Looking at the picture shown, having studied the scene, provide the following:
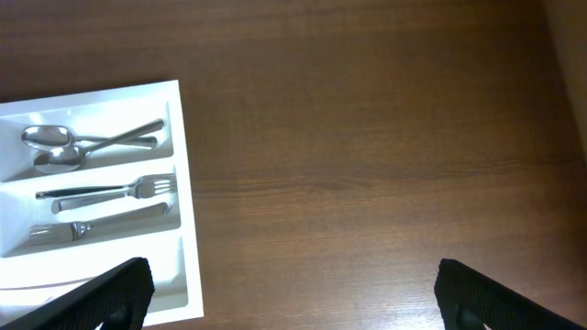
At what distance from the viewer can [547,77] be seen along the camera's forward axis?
0.534 meters

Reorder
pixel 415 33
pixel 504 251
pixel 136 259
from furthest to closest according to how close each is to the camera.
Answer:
pixel 415 33, pixel 504 251, pixel 136 259

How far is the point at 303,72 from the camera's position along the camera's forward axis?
0.510 m

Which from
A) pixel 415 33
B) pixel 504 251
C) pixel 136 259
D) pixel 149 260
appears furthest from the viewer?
pixel 415 33

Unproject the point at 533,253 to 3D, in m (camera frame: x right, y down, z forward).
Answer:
(0.389, 0.144, 0.472)

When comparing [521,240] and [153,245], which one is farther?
[521,240]

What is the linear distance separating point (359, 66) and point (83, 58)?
0.469 metres

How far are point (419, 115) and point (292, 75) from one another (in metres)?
0.228

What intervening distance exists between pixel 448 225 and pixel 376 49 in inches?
12.74

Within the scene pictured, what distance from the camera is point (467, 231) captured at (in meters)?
0.473

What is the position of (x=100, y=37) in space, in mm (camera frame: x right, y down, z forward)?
(-326, -217, 504)

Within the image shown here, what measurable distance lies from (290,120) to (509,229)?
398mm

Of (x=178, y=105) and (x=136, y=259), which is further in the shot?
(x=178, y=105)

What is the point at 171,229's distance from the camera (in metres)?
0.408

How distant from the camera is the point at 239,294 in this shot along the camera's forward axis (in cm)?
43.9

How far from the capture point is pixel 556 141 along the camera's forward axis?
0.511 m

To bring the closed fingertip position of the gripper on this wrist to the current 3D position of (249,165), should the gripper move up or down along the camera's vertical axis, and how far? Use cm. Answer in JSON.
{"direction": "up", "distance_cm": 3.2}

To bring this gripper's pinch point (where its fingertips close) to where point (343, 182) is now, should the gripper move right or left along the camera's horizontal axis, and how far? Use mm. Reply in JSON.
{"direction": "right", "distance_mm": 85}

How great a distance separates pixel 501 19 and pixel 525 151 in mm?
254

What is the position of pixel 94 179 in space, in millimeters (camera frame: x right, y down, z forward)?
(-302, 23, 453)

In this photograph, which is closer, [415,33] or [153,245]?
[153,245]

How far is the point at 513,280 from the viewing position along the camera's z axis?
46.3 cm

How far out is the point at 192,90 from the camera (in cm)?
49.5

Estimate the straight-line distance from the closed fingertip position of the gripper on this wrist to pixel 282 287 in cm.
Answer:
38.0

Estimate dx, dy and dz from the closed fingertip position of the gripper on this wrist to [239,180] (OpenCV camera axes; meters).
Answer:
(-0.080, -0.009, 0.375)

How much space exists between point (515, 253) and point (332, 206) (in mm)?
302

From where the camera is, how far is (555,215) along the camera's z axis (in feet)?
1.593
